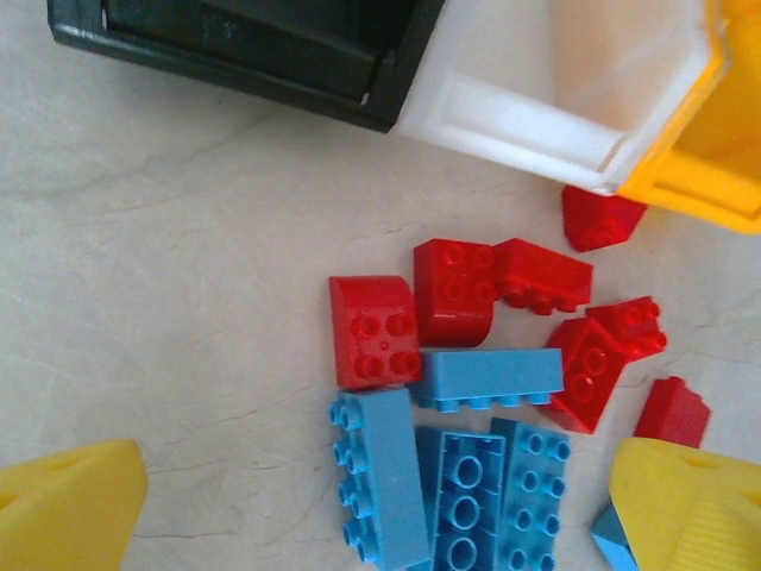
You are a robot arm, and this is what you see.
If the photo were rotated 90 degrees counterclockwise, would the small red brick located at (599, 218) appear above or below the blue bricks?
above
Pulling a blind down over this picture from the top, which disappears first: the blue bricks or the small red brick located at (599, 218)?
the small red brick
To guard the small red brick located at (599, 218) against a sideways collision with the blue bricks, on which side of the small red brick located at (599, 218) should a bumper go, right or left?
left
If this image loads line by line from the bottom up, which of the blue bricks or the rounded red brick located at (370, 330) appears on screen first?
the blue bricks
